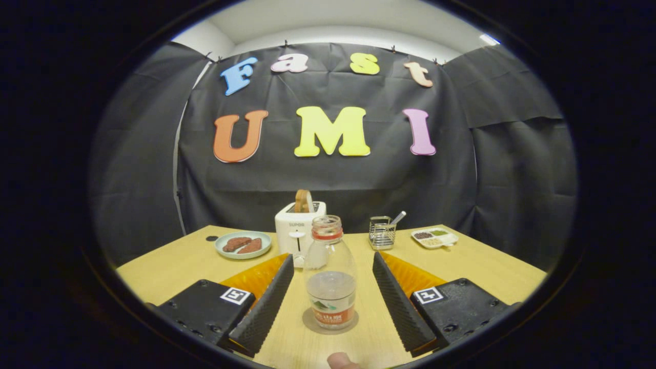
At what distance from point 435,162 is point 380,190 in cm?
36.4

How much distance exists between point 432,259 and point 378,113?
29.88 inches

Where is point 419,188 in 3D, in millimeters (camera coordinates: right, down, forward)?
(427, -11, 749)

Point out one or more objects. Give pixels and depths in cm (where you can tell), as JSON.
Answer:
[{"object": "wire basket", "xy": [382, 234]}, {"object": "white toaster", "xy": [297, 232], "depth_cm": 34.9}, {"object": "wooden table", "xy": [175, 264]}, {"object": "round grey coaster", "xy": [310, 324]}, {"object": "clear plastic bottle", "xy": [330, 277]}, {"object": "white divided dish", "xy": [435, 238], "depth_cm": 49.1}]

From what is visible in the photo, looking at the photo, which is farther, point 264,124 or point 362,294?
point 264,124

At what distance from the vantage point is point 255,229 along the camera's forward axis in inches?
28.08

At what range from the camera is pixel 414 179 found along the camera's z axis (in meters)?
0.744

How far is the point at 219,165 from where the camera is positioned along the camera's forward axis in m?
0.703

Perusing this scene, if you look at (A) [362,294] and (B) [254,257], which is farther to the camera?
(B) [254,257]

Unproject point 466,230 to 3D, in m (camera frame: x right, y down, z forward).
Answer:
(0.848, 0.292, 0.787)

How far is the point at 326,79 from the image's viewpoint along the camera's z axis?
0.725 meters

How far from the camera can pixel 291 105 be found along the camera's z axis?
723 millimetres

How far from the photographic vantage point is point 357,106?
738 millimetres

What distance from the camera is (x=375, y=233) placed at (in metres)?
0.481

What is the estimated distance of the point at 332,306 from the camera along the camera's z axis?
0.482 ft

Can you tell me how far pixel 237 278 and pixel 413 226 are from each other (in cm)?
82.6

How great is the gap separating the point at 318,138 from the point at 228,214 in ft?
1.989
